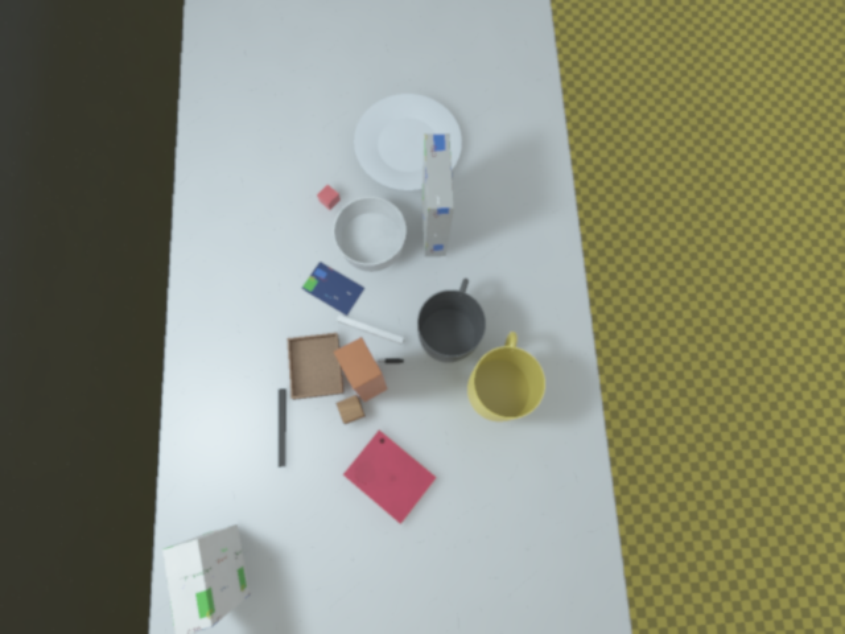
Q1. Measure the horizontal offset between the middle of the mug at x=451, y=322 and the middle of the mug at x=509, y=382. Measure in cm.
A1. 11.3

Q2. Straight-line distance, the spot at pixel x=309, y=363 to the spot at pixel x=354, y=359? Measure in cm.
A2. 18.7

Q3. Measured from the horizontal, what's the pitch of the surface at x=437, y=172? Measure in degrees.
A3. 0

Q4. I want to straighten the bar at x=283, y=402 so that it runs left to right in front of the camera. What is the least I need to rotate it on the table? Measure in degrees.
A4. 87

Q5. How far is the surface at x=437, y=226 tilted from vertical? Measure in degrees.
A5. 0

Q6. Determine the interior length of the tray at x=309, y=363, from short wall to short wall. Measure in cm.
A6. 8.6

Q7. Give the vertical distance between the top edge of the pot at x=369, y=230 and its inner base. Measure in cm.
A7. 4.5

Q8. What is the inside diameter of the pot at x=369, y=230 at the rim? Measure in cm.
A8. 10.7

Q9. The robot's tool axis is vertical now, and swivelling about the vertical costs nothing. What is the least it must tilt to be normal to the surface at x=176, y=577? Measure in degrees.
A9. 0

